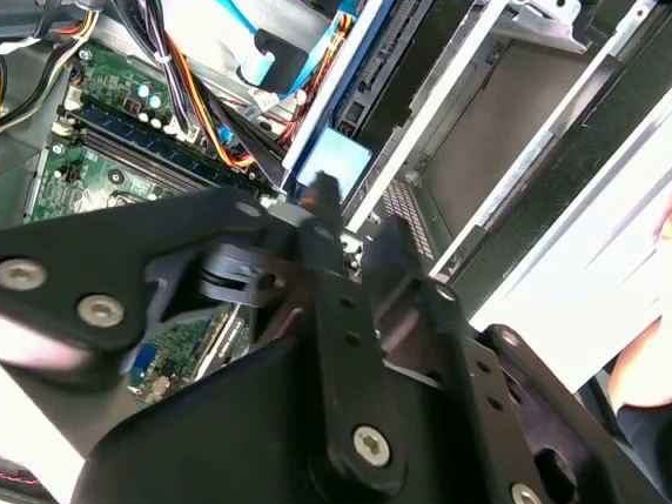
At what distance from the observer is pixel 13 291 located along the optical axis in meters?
0.062

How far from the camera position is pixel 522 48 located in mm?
273

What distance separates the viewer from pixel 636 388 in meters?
0.521

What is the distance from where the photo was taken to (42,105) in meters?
0.322

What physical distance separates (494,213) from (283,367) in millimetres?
139

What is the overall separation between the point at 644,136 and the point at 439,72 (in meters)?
0.254

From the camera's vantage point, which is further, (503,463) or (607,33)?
(607,33)

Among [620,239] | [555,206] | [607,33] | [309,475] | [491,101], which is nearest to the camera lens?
[309,475]

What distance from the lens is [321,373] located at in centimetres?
7.1

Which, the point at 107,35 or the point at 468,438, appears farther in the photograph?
the point at 107,35

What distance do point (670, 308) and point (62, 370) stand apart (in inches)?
18.89

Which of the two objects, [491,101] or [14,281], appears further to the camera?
[491,101]

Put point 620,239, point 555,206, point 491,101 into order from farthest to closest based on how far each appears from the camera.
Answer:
1. point 620,239
2. point 491,101
3. point 555,206

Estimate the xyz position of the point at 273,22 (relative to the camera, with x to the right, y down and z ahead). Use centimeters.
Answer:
(-4.2, -15.4, 30.9)

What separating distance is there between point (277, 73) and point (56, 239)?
7.4cm

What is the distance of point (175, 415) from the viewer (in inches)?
2.43

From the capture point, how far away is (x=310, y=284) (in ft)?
0.302

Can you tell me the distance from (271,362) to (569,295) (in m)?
0.400

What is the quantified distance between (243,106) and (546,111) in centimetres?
20.2

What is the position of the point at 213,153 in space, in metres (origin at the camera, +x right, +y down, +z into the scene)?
(-0.083, -0.067, 0.311)

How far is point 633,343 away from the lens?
46.6 cm

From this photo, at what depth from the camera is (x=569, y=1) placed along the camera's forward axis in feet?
0.535

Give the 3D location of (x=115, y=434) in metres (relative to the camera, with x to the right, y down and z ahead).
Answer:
(-0.028, 0.023, 0.057)
